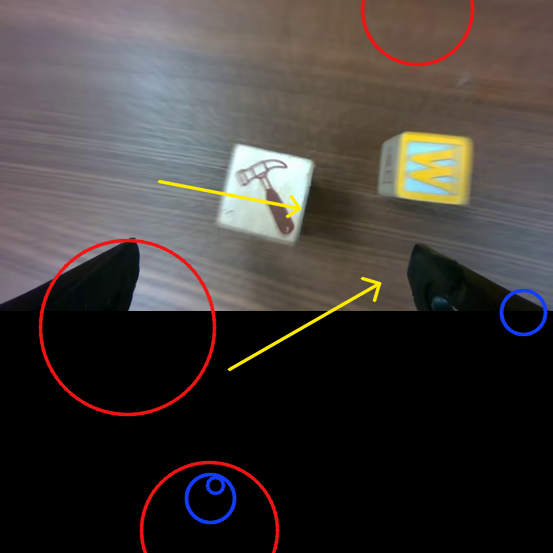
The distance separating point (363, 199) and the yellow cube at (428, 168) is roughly 4 cm.
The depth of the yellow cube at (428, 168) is 12 cm.
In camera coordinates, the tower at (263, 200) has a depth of 10 cm.
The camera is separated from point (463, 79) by 16 cm.
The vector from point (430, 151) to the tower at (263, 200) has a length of 8 cm.
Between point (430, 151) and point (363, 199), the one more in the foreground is point (430, 151).
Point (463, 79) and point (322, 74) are 8 cm apart.
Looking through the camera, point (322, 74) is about 17 cm away.
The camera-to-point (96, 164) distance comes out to 17 cm.
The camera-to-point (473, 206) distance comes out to 15 cm.
